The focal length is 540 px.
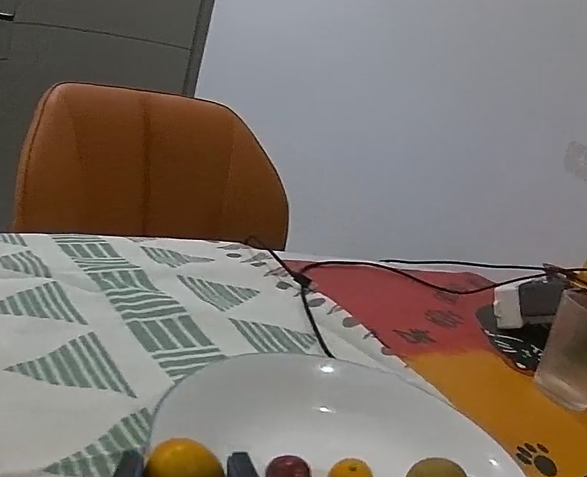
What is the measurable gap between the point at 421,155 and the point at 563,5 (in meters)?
0.434

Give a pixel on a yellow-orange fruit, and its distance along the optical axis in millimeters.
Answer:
(185, 475), 125 millimeters

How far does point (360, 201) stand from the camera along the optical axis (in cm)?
120.5

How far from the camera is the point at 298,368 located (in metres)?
0.307

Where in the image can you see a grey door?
(86, 0)

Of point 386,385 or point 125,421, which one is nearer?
point 125,421

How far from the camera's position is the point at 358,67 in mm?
1211

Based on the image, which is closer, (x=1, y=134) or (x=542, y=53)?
(x=542, y=53)

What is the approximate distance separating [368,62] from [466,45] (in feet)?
0.883

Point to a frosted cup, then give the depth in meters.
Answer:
(581, 354), 0.465 meters

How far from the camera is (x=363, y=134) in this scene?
3.939 ft

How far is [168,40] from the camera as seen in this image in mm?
1690

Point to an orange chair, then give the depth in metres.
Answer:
(147, 166), 0.836 metres

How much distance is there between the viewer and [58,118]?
69.2 centimetres

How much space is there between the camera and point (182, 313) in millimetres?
408

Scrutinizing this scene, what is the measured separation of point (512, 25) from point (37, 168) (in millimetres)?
841

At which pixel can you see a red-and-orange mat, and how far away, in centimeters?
(447, 325), 59.5 centimeters

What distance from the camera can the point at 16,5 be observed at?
1355 millimetres

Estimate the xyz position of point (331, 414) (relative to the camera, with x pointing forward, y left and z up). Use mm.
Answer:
(300, -24, -100)

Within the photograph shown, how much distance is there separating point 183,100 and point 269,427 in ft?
2.389

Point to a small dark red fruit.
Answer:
(288,473)

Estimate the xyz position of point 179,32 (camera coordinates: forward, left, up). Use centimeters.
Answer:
(170.2, 35.1, 71.0)

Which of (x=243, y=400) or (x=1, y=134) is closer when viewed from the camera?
(x=243, y=400)
